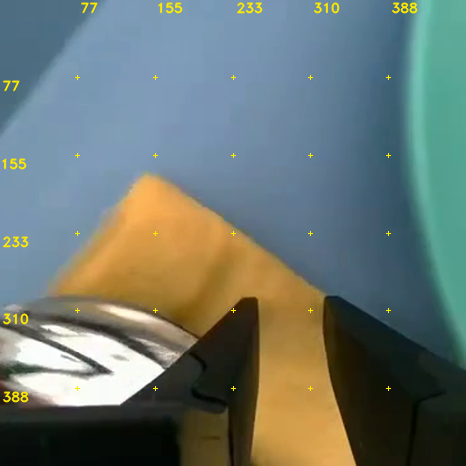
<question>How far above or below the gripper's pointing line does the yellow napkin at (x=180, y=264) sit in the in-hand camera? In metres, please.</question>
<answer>up by 0.011 m</answer>
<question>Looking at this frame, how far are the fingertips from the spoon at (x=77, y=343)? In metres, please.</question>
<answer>0.052 m</answer>
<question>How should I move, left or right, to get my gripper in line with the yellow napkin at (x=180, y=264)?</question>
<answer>left</answer>
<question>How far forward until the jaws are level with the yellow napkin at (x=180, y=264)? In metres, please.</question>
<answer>0.005 m</answer>
